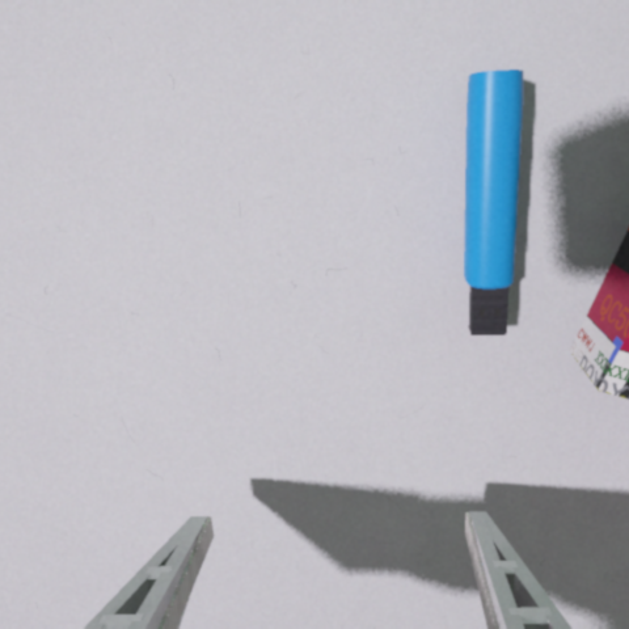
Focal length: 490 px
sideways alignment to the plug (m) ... right by 0.033
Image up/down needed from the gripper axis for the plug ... up
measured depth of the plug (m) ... 0.097
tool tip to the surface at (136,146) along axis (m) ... 0.018
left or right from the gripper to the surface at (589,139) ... right
